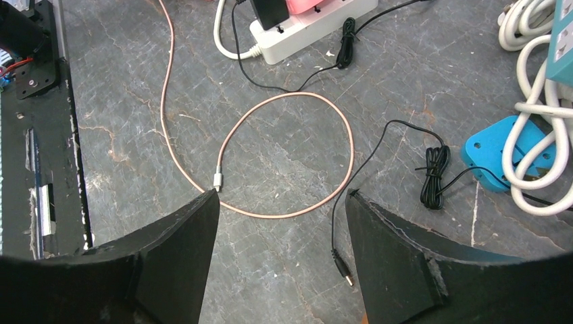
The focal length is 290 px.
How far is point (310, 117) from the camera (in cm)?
33.1
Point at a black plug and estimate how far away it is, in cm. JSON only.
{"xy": [340, 264], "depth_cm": 27.1}
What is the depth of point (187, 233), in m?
0.100
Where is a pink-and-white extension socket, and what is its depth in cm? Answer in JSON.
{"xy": [281, 40], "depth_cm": 33.9}
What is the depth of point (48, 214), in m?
0.366
